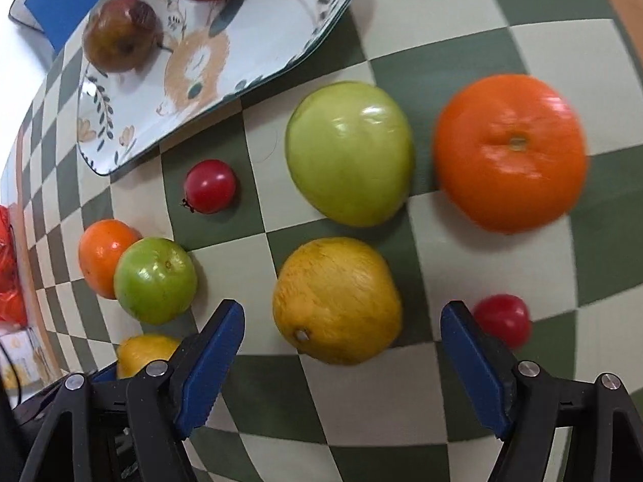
<question>If this photo were printed on thin paper and held up to a light, would the small orange at <509, 141> look to the right or left of the yellow lemon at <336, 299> when seen from the front?
(a) left
(b) right</question>
<answer>(b)</answer>
<question>If this photo were rotated a quarter turn clockwise, which part would the small red fruit at <209, 187> end up in, bottom or top?
(a) bottom
(b) top</question>
<answer>(b)</answer>
<question>If I'm looking into the lens and want the small red fruit at <209, 187> moved next to the yellow lemon, do I move it to my right or left?
(a) right
(b) left</question>
<answer>(b)</answer>
